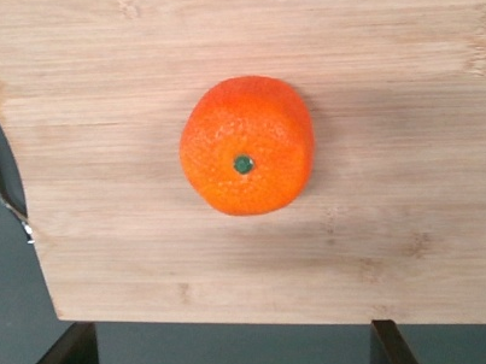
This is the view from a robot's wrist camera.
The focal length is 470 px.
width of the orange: 64 mm
